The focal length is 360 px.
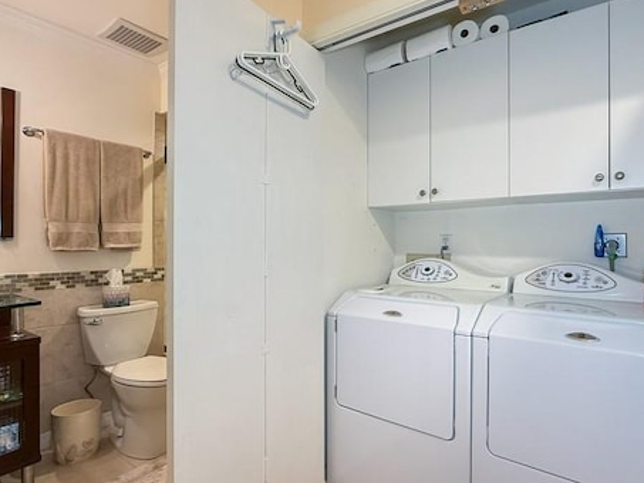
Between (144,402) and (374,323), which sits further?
(144,402)

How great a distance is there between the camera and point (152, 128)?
2.93 metres

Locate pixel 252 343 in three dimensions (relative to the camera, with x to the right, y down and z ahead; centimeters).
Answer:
(-26, 39, 139)

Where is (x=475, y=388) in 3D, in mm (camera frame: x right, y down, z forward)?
(607, 575, 1329)

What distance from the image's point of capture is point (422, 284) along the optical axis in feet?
6.71

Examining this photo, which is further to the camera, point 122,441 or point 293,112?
point 122,441

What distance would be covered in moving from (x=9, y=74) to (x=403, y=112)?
7.62 feet

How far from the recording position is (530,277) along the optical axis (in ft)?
5.62

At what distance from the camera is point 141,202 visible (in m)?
2.78

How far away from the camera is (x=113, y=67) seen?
2.71 metres

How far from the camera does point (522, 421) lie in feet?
3.99

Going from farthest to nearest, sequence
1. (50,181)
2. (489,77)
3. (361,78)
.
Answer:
(50,181), (361,78), (489,77)

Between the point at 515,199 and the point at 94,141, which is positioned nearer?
the point at 515,199

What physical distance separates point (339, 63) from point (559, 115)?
1092mm

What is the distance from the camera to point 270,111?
57.4 inches

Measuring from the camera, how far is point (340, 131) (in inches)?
74.3

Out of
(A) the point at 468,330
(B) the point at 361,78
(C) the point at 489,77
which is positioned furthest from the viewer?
(B) the point at 361,78

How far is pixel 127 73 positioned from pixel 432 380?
9.64ft

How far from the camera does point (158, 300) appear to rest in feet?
9.33

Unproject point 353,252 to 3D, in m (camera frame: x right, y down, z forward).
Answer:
(0.19, 0.06, 2.01)

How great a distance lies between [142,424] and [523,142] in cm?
258

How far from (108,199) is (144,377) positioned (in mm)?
1235

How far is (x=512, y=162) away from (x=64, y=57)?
2.82 m
